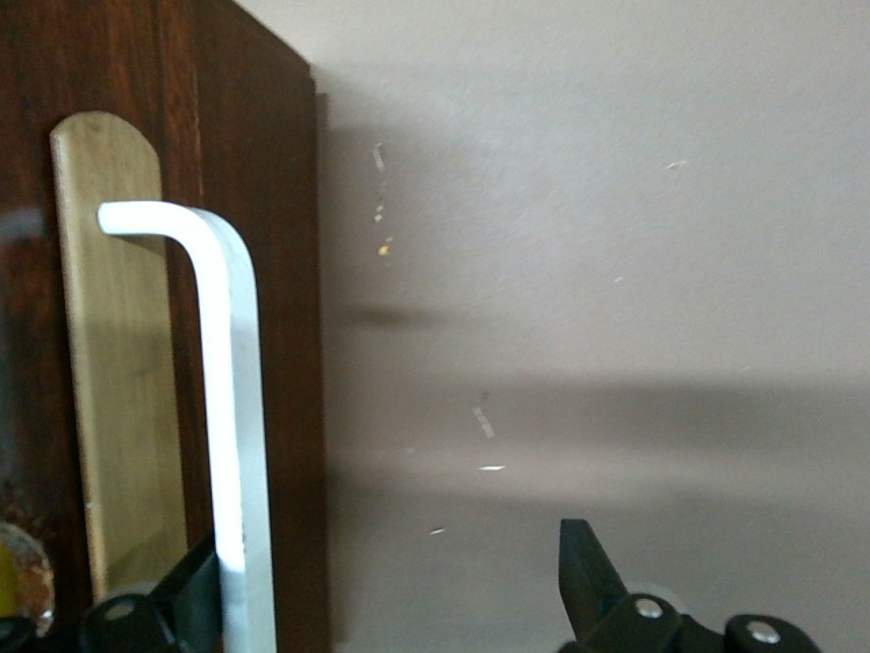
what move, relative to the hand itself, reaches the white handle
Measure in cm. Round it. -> 4 cm left, then 9 cm up, then 3 cm back
